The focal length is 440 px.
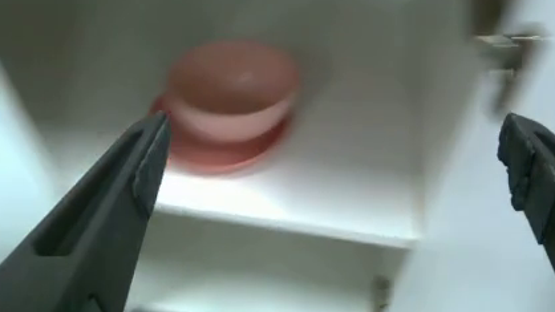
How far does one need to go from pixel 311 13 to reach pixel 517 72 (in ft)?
1.438

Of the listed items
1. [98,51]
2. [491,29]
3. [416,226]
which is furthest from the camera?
[98,51]

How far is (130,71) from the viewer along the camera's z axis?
0.565 meters

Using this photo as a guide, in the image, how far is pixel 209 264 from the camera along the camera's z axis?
700 mm

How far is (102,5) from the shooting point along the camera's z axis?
65.4cm

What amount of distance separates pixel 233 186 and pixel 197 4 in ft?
1.095

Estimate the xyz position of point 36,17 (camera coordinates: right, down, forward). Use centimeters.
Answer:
(-34.9, -20.1, 64.9)

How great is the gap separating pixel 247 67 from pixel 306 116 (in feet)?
0.291

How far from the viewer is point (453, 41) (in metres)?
0.403

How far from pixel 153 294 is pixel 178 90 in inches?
14.15

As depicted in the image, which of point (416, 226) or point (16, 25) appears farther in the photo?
point (16, 25)

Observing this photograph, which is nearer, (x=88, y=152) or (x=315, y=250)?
(x=88, y=152)

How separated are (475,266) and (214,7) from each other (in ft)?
1.689

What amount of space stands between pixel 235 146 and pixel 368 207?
15.0cm

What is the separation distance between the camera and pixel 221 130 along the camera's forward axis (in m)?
0.439

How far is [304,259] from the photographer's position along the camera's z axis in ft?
2.280

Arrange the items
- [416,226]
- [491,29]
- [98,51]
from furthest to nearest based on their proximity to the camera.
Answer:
[98,51] > [416,226] > [491,29]

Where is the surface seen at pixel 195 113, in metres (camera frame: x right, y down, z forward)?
(-0.077, -0.041, 0.424)

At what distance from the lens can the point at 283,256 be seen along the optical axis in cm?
69.9

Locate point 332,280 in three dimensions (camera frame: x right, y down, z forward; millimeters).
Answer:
(86, 192, 673)

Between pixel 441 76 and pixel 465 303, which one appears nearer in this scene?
pixel 465 303

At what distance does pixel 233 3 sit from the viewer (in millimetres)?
651

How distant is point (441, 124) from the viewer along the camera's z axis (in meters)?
0.408
